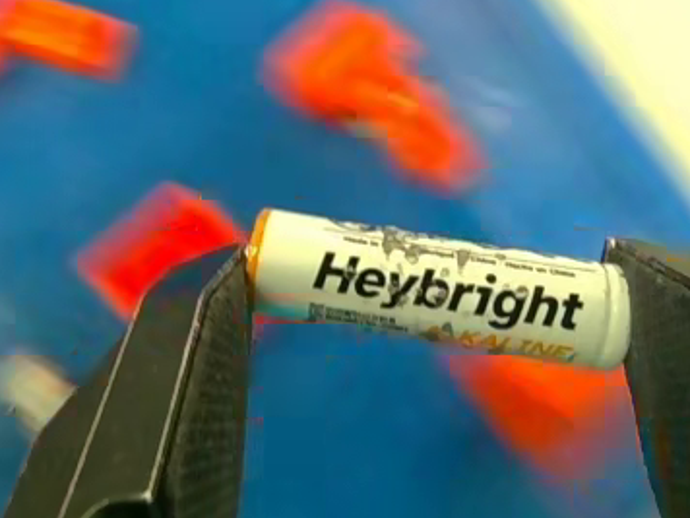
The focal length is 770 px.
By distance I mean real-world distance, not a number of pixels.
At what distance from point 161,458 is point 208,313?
0.064ft

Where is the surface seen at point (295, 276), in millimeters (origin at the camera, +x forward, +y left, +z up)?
(96, 6, -2)

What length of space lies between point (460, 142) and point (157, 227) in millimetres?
79

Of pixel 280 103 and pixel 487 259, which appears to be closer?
pixel 487 259

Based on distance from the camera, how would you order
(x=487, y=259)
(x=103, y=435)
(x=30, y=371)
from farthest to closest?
(x=30, y=371)
(x=487, y=259)
(x=103, y=435)

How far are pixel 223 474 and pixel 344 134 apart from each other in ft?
0.427

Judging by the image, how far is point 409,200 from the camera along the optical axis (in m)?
0.190

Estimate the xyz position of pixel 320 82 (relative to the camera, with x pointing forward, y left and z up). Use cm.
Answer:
(19.5, 0.6, 4.6)

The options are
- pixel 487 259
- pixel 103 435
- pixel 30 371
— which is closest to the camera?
pixel 103 435

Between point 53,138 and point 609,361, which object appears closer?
point 609,361

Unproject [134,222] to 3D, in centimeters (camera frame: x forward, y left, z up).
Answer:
(17.8, 5.0, 0.9)

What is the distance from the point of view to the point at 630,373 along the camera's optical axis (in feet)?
0.318

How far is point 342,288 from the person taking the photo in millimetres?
96

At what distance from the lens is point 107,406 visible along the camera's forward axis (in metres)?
0.068

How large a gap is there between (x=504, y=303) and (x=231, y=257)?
3.4cm

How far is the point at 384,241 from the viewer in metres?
0.097

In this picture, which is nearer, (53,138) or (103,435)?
(103,435)

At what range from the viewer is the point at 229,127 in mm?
190

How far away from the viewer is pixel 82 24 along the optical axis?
191 millimetres

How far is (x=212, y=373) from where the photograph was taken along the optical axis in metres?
0.074

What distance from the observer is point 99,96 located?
0.186 m

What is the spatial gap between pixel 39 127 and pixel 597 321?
0.141m

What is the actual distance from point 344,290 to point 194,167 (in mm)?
99
